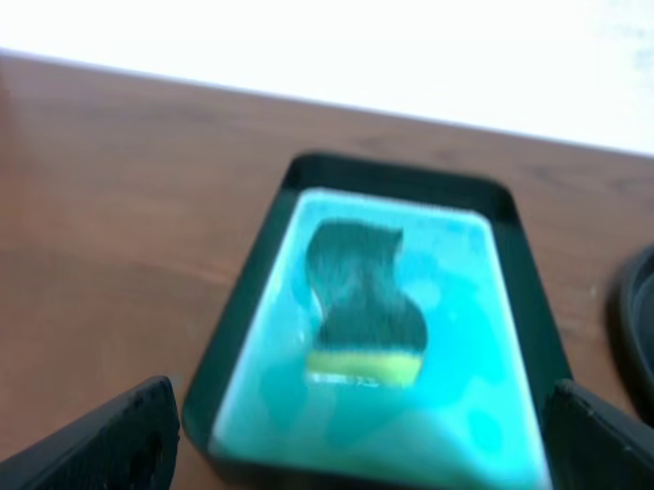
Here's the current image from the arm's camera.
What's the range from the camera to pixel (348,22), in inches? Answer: 20.1 in
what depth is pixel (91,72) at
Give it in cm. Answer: 58.7 cm
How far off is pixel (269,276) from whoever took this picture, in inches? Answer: 12.3 in
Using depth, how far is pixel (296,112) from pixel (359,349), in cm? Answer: 37.9 cm
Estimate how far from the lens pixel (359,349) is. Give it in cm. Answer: 23.8 cm
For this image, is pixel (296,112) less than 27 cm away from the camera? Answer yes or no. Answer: no
